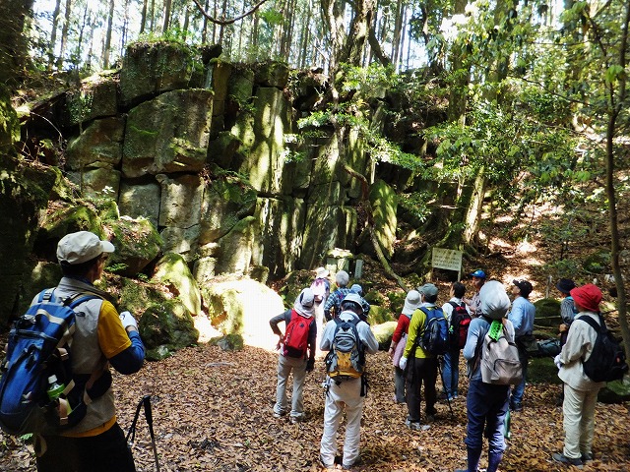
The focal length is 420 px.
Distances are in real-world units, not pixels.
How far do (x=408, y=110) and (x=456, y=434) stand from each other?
61.6 feet

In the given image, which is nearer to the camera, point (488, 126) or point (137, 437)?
point (137, 437)

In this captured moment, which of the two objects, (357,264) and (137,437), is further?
(357,264)

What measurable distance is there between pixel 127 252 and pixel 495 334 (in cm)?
894

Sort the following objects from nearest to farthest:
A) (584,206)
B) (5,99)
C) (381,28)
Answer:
(5,99)
(584,206)
(381,28)

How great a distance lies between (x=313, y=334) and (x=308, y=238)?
1266 centimetres

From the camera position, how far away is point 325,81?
18.2 m

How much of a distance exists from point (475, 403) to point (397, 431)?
197cm

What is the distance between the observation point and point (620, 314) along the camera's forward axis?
171 inches

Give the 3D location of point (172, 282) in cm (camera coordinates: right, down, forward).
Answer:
(-388, 127, 1136)

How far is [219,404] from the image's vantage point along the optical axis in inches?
258

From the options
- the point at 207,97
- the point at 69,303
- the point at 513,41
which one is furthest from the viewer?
the point at 207,97

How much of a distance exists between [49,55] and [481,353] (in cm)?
1055

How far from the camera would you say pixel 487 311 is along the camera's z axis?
4.26 meters

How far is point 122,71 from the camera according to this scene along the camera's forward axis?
13.3 meters

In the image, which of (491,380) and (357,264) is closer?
(491,380)

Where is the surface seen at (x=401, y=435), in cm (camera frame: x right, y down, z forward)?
(119, 274, 574)

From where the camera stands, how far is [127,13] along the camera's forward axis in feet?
106

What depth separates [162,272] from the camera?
1151cm

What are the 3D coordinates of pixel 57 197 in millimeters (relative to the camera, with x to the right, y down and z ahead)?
(-5925, -895, 9594)

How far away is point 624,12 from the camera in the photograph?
14.2 feet

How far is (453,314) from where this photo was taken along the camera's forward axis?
6559mm

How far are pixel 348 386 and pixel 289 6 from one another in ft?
89.0
